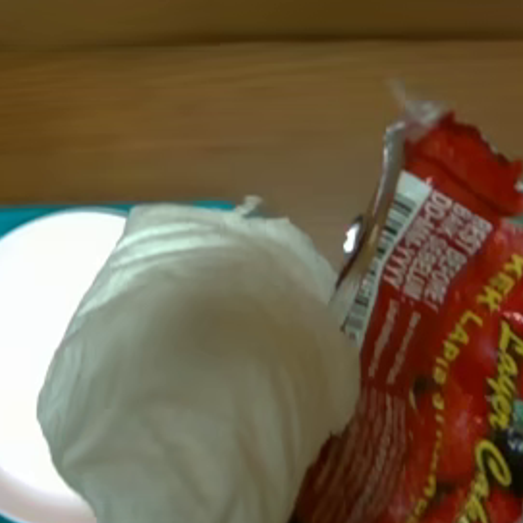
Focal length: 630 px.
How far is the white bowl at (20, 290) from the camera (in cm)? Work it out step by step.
True size ≈ 17.7 cm
Edges: (7, 515), (33, 221)
Size in the image = √((33 - 7)² + (515 - 221)²) = 295 px
Distance = focal length × true size / size in the image = 630 × 17.7 / 295 = 37.8 cm
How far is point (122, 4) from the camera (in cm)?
39.4
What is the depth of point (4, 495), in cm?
37.1
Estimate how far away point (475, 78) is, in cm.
39.1
